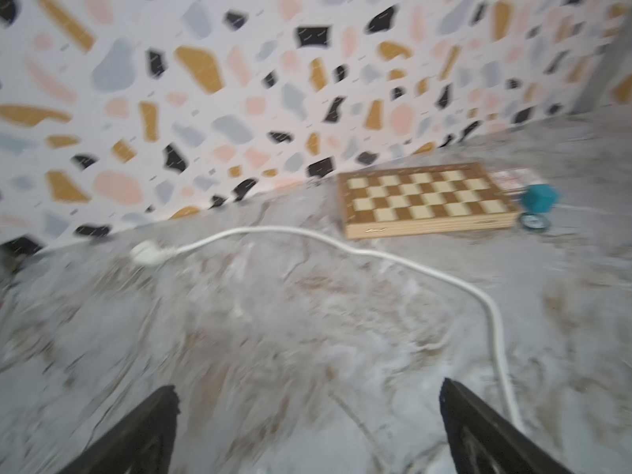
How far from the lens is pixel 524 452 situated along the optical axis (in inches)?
2.39

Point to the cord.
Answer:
(407, 263)

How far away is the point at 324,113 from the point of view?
0.44m

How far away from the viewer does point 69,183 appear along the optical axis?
1.168ft

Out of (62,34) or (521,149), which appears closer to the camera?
(62,34)

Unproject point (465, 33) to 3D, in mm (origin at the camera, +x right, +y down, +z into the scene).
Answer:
(239, -304, 443)

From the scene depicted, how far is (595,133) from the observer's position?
555mm

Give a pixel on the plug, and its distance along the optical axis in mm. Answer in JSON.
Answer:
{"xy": [147, 252], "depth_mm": 366}

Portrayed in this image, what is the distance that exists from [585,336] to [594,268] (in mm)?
106

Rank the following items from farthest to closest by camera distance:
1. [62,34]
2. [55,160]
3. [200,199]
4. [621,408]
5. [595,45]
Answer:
[595,45] → [200,199] → [55,160] → [62,34] → [621,408]

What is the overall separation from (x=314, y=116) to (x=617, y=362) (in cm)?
45.5

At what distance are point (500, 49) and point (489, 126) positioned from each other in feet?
0.48

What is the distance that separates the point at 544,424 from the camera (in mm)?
227

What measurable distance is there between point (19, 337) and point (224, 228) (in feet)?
0.86

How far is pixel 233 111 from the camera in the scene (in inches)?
15.23

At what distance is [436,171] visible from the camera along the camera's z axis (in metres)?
0.43

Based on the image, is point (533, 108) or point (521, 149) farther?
point (533, 108)

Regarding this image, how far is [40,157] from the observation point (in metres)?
0.33

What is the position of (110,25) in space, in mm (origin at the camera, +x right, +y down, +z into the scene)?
(-220, -211, 288)
